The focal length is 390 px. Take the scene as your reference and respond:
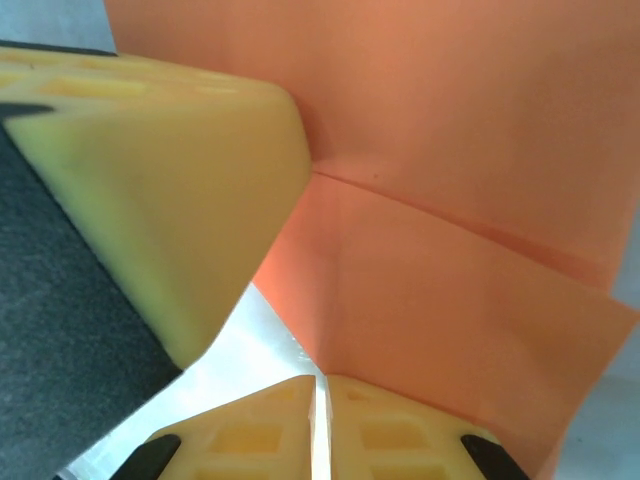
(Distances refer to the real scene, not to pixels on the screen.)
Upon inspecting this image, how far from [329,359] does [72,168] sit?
0.223 feet

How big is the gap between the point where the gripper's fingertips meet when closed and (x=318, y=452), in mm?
28

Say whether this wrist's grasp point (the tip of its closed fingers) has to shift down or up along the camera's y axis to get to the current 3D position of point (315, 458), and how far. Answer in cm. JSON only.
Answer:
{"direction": "down", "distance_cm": 2.6}

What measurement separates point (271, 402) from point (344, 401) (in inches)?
0.55

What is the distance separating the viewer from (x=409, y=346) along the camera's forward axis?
0.249 feet

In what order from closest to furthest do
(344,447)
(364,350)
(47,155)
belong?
1. (47,155)
2. (344,447)
3. (364,350)

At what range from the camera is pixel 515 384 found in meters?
0.07

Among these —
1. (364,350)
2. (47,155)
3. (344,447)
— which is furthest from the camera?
(364,350)

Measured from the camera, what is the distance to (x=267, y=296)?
9.5 centimetres

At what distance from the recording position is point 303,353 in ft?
0.32

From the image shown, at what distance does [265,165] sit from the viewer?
0.06m

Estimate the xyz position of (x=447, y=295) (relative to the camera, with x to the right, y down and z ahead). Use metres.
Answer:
(0.022, 0.009, 0.068)

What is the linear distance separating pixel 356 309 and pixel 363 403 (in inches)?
0.71

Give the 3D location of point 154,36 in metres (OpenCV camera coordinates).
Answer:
(-0.034, -0.043, 0.080)

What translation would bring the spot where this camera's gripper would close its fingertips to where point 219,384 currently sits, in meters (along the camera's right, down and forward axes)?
(-0.033, 0.009, 0.031)

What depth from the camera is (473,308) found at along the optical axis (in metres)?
0.07

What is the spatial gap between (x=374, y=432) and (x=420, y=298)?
0.03 metres

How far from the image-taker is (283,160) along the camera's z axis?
65mm

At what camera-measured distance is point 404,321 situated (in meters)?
0.07

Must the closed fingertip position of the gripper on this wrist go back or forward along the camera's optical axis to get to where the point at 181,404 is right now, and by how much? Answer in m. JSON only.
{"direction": "forward", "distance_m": 0.054}

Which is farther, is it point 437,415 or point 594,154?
point 437,415

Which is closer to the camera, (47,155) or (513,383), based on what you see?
(47,155)

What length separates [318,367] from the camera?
0.307 ft

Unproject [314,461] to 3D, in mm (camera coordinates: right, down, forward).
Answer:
(-2, 63, 113)

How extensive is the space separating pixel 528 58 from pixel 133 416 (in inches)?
7.98

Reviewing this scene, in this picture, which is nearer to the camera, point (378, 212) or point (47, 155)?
point (47, 155)
